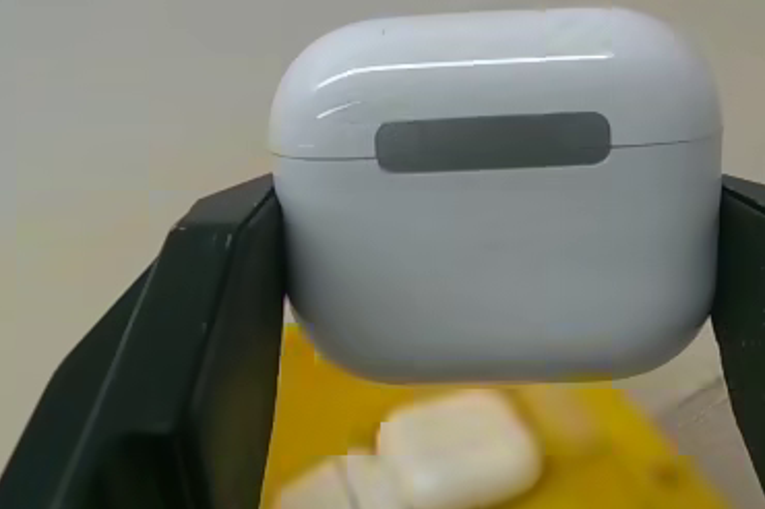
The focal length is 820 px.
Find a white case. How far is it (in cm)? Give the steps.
Pixel: (495, 191)
Endpoints: (281, 202), (719, 190)
Size in the image = √((719 - 281)² + (202 - 190)²) = 438 px
Physical size ≈ 4.7 cm
Depth = focal length × physical size / size in the image = 820 × 4.7 / 438 = 8.8 cm
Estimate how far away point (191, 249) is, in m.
0.077
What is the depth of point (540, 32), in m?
0.086
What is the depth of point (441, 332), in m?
0.090
